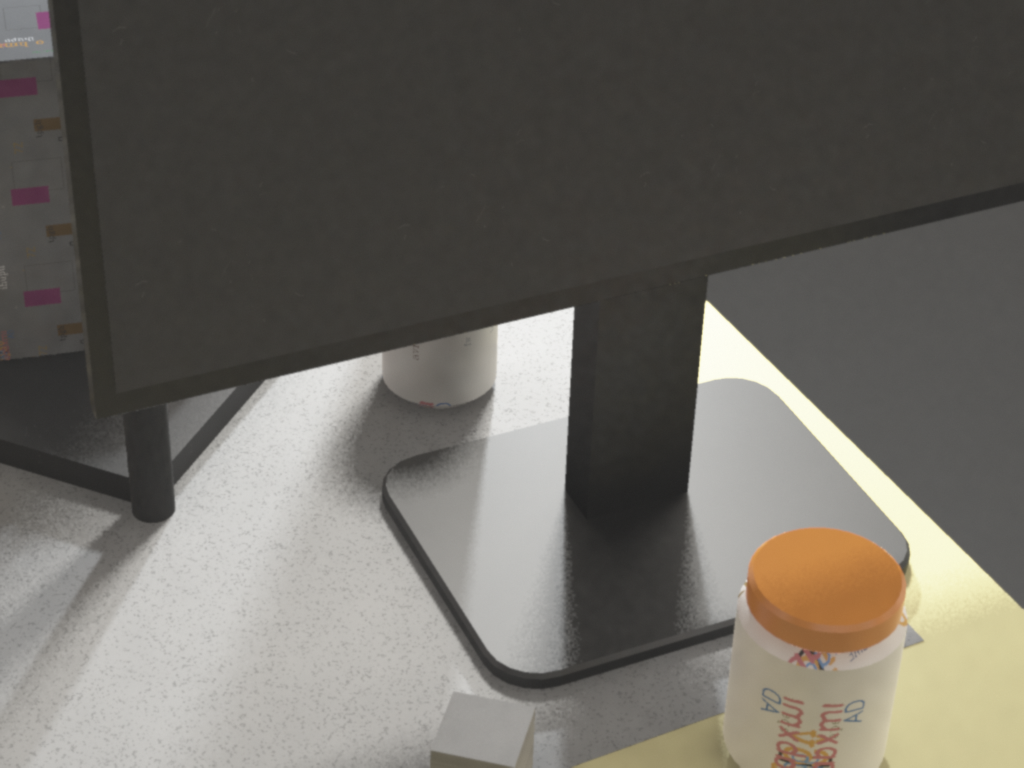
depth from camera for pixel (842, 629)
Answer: roughly 0.885 m
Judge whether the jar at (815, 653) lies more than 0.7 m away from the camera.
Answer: yes
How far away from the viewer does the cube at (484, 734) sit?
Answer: roughly 0.918 m
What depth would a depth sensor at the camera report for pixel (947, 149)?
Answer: roughly 1.019 m
